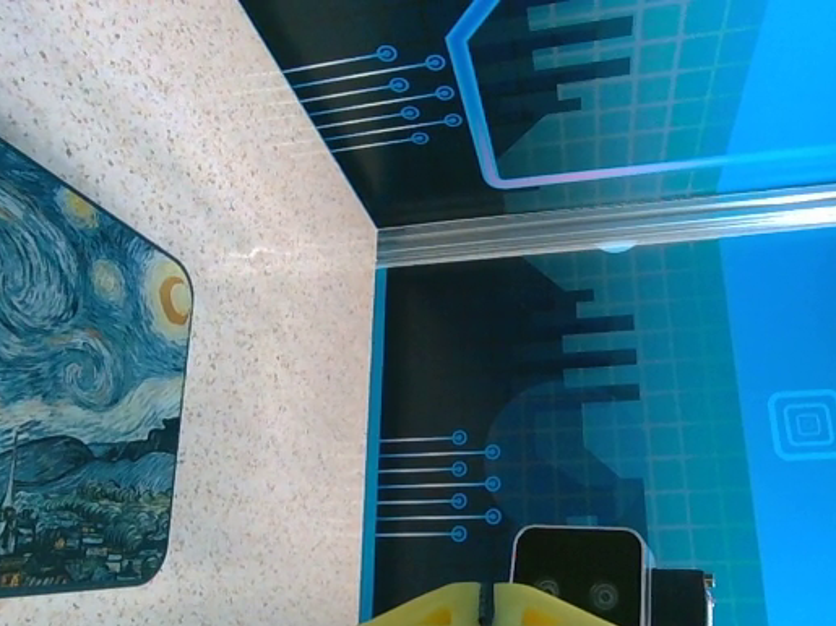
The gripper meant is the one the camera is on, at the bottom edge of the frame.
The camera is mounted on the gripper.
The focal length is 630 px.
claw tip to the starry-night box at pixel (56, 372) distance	172 millimeters.
